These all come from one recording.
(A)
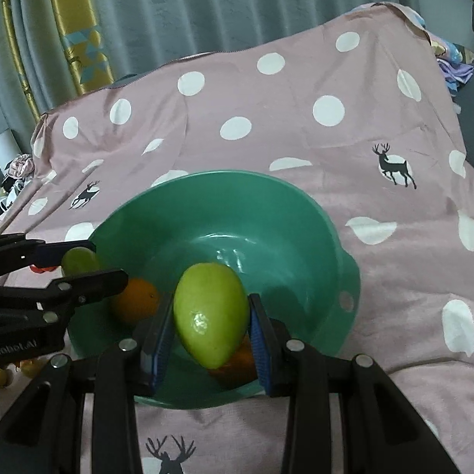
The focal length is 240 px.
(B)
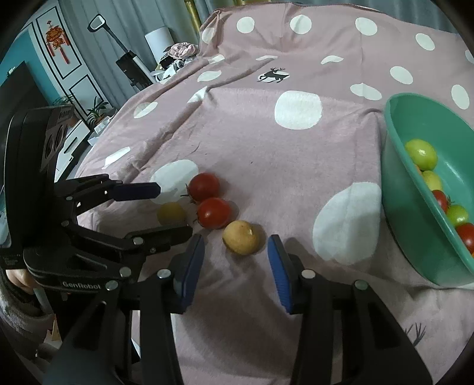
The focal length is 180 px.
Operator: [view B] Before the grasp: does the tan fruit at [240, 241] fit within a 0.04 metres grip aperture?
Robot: Yes.
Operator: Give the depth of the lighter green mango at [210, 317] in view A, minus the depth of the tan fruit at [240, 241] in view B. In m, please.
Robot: -0.033 metres.
